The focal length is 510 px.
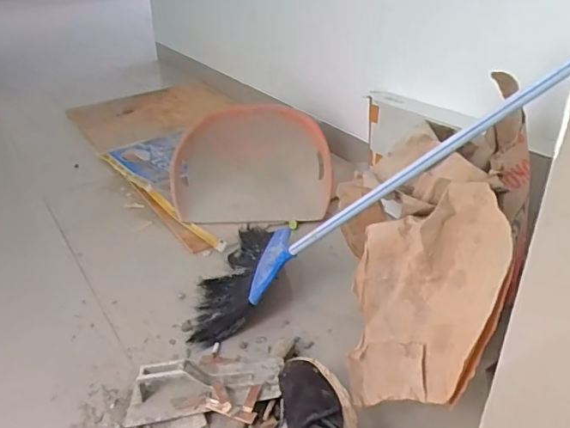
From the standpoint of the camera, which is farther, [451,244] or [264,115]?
[264,115]

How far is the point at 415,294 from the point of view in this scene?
712 millimetres

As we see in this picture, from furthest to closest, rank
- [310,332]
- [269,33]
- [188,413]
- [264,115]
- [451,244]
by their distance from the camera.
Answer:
[269,33], [264,115], [310,332], [188,413], [451,244]

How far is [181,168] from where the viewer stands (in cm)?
140.7

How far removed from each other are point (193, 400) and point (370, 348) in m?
0.29

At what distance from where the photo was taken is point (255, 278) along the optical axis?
100.7 cm

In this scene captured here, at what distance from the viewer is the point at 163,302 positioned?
1065 millimetres

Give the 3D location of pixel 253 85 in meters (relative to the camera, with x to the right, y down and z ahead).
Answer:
(-0.114, -0.470, 1.858)

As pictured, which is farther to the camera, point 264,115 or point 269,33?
point 269,33

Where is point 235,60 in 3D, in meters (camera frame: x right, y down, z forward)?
(-0.193, -0.602, 1.996)

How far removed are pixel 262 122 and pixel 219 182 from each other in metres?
0.22

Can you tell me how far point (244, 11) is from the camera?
6.237 feet

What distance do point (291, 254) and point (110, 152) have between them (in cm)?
94.9

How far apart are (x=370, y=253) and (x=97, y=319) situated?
58.8cm

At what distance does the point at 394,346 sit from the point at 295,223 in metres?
0.58

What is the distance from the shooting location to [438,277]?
69.5cm

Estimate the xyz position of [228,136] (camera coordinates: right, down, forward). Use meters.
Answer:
(-0.162, -0.224, 1.464)

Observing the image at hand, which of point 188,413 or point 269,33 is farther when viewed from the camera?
point 269,33

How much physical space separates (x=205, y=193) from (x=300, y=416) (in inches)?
30.41

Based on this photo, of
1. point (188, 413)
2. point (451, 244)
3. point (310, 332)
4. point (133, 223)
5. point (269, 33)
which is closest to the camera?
point (451, 244)

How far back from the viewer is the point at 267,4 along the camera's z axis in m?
1.80

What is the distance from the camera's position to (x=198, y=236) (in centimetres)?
122.9

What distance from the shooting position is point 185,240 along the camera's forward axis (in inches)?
48.14
